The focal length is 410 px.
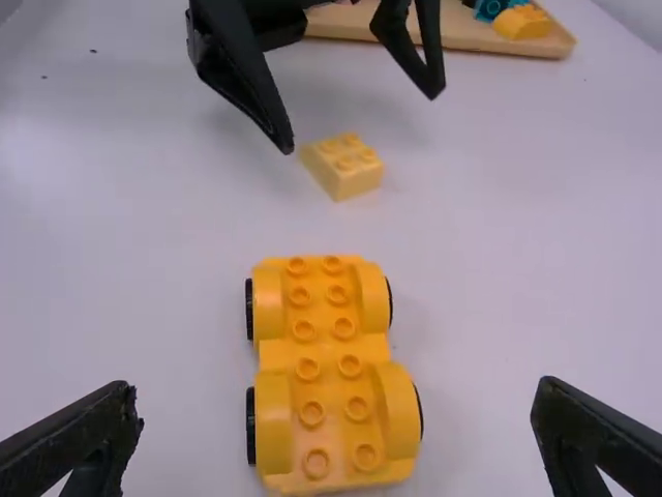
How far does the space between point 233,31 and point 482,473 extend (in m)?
0.21

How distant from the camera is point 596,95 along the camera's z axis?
0.37 meters

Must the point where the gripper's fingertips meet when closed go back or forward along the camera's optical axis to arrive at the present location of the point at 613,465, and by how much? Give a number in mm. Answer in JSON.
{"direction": "back", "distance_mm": 27}

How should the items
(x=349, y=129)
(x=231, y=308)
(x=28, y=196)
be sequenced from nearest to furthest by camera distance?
(x=231, y=308) < (x=28, y=196) < (x=349, y=129)

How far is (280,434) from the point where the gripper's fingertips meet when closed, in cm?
4.3

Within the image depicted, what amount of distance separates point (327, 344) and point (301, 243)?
0.07m

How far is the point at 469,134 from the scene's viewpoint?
0.30 m

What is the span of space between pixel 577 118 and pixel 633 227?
0.13 m

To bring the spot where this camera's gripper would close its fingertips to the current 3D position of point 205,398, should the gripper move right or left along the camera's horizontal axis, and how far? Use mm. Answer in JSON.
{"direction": "left", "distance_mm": 51}

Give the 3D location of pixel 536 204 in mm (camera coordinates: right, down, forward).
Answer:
(131, -31, 259)

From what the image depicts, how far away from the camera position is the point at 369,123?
29.7cm

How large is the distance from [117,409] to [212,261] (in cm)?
12.1

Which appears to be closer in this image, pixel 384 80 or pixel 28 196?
pixel 28 196

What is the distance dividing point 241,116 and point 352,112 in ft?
0.27

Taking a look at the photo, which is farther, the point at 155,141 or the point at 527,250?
the point at 155,141

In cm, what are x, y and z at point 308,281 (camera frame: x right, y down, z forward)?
(-1.0, 1.2, 17.5)

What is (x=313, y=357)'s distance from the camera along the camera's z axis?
0.503 ft

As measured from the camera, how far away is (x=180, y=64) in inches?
12.62

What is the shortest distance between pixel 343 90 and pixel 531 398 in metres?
0.26

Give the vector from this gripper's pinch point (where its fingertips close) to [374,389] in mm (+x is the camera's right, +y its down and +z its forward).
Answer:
(15, 14, 51)

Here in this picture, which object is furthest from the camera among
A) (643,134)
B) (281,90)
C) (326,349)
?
(643,134)

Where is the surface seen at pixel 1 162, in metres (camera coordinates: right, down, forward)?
(-0.191, -0.053, 0.232)

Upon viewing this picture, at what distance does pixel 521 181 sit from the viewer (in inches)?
10.77

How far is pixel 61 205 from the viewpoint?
8.51 inches

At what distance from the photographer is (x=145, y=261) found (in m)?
0.20

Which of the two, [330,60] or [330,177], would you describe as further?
[330,60]

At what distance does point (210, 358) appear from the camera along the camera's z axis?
17.1cm
